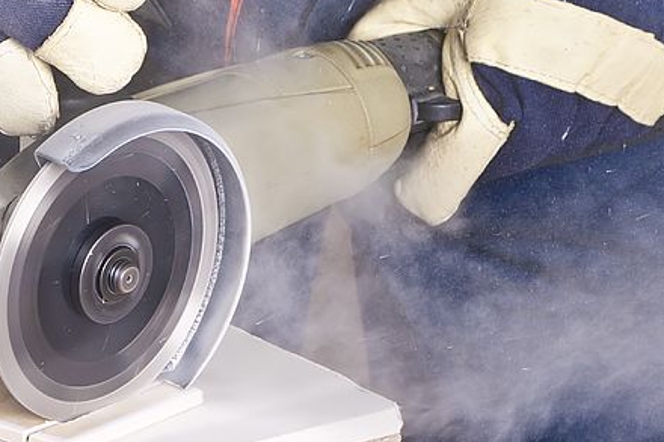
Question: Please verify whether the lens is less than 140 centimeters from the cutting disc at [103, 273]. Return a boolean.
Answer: True

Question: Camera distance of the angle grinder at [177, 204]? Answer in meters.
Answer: Close to 1.05 meters.

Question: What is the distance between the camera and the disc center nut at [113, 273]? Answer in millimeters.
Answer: Looks like 1024 millimeters.

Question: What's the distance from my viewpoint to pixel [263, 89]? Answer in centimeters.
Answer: It's roughly 109 centimeters from the lens.

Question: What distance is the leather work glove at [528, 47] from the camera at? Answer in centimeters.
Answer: Depth: 116 centimeters.

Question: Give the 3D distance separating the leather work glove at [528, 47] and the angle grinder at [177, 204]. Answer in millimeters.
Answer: Just about 226 millimeters.

